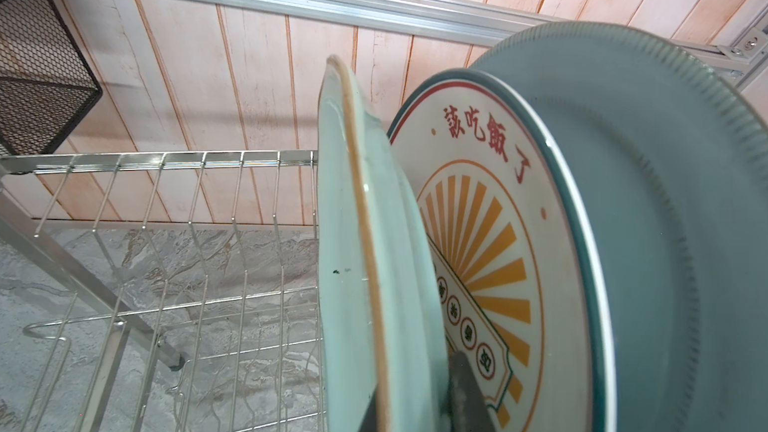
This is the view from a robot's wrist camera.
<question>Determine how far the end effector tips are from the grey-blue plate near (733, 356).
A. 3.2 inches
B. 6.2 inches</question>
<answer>A</answer>
